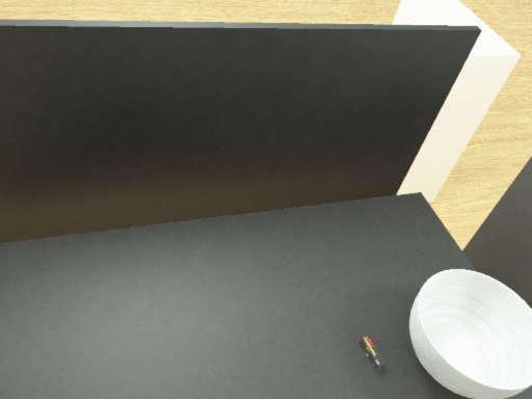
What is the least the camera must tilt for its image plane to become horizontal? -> around 45°
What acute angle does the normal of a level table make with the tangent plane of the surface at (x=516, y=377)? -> around 27°
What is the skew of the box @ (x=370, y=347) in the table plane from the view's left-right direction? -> around 65°
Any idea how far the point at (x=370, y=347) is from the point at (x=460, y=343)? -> around 206 millimetres
